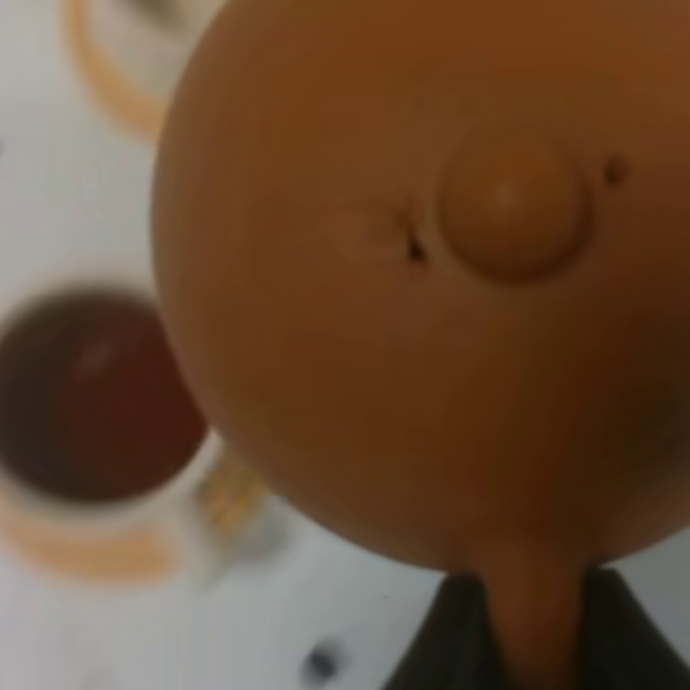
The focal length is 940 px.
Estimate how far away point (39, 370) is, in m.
0.224
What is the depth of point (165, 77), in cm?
24.5
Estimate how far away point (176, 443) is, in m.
0.231
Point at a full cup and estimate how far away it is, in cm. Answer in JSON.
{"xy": [86, 395], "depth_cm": 22.7}
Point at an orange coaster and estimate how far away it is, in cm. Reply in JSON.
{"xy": [82, 543], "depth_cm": 22.6}
